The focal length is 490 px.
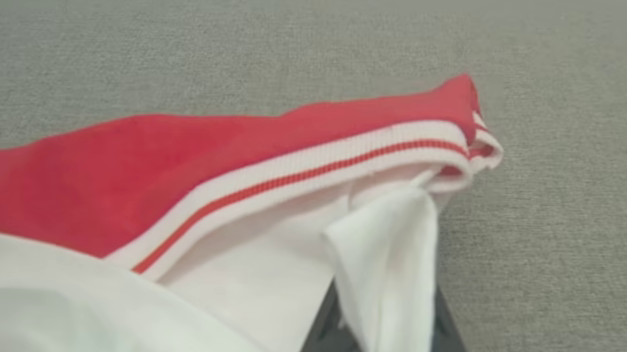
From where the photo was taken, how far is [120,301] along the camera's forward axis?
119 millimetres

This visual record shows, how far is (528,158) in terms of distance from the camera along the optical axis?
19.3cm

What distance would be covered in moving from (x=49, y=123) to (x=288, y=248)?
0.140 m

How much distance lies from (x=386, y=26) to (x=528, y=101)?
9.5 centimetres

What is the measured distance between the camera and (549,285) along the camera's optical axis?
0.149m

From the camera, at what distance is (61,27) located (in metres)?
0.287

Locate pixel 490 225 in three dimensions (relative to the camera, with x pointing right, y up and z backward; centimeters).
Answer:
(6.3, -1.7, -16.8)

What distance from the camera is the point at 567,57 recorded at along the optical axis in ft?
0.823

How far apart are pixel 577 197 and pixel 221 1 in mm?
230

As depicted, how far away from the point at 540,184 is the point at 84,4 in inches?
10.81

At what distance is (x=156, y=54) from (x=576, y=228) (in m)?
0.210

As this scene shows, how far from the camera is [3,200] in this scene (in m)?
0.162

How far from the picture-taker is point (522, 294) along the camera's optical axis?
0.147 metres

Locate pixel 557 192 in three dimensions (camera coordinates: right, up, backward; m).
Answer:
(0.093, -0.006, -0.178)

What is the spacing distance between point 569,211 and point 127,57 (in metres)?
0.215

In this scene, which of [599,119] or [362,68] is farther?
[362,68]

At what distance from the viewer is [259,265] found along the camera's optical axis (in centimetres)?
13.1

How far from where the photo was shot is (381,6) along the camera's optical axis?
0.299m

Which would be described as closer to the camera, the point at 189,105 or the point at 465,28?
the point at 189,105

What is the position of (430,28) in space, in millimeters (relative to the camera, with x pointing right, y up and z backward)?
(66, 82, -278)
